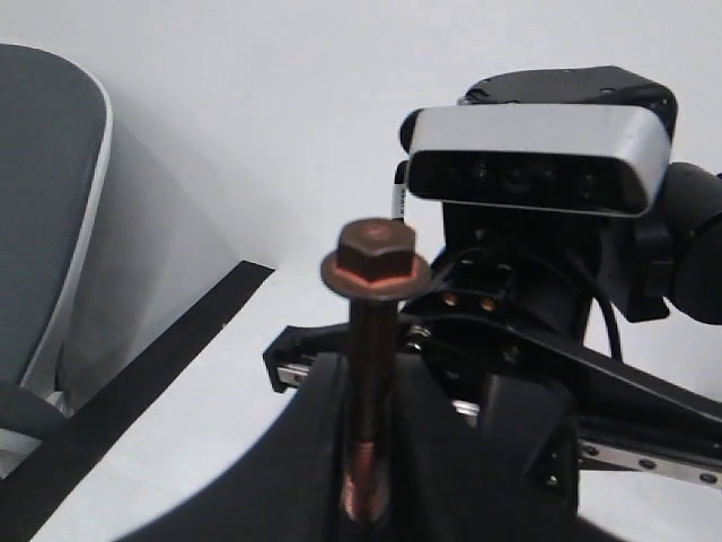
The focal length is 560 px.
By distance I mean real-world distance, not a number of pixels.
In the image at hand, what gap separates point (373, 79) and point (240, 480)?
1.955 feet

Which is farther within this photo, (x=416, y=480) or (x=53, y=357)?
(x=53, y=357)

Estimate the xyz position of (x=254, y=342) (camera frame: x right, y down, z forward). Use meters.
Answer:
(-0.123, 0.110, 0.638)

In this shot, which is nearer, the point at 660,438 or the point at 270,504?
the point at 270,504

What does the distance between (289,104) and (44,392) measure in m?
0.454

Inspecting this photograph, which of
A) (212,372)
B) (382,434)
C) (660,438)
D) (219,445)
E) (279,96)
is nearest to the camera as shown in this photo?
(382,434)

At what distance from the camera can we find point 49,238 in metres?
0.581

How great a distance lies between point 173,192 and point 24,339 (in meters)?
0.265

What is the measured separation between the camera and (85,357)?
0.960 meters

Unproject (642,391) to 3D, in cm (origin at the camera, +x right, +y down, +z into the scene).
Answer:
(7.4, 3.8, 14.9)

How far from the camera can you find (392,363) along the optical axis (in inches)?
4.11

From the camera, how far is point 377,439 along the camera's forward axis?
11.2 centimetres

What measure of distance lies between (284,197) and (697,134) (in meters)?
0.468

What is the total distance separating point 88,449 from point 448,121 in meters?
0.460

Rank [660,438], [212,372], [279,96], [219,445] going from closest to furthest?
[660,438] → [219,445] → [212,372] → [279,96]

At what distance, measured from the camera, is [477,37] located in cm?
57.6

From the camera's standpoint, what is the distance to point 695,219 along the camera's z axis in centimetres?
22.6

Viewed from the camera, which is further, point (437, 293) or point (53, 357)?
point (53, 357)

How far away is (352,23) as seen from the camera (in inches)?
23.80

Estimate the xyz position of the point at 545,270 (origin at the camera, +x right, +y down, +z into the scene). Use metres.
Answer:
(0.059, 0.008, 0.180)

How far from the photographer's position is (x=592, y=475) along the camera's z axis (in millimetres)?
559

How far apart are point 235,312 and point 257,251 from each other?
12.4cm

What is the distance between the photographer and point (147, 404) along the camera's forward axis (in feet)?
1.756
